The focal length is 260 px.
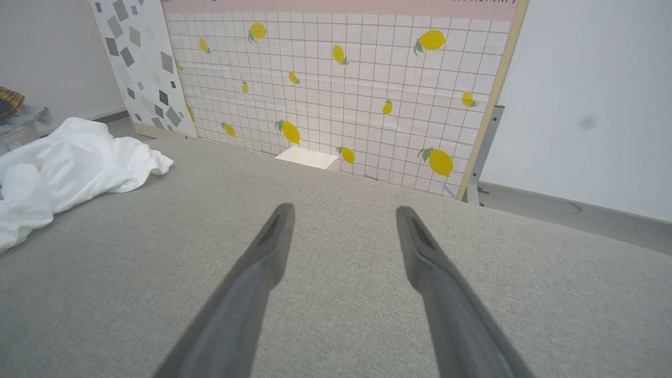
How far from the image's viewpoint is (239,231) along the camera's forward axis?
1.050ft

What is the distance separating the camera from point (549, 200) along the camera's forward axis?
960 mm

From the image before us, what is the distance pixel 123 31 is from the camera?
1.16m

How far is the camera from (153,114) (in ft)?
4.48

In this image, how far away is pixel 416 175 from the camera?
0.93m

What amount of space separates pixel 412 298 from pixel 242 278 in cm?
21.3

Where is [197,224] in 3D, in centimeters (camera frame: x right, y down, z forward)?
(-17.8, 4.7, 32.9)

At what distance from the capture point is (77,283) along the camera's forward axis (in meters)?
0.26

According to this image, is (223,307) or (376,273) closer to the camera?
(223,307)

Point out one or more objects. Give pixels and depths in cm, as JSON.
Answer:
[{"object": "garment", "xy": [67, 163], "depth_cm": 34.5}]

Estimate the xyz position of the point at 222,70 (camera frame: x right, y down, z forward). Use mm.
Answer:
(-466, -481, 1051)

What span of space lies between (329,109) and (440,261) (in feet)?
3.01

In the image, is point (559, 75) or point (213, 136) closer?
point (559, 75)

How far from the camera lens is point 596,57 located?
0.71m

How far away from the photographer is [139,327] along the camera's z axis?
0.725ft

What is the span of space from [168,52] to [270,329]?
1.33 meters

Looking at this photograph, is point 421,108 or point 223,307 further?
point 421,108

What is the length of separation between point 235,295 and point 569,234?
454 millimetres
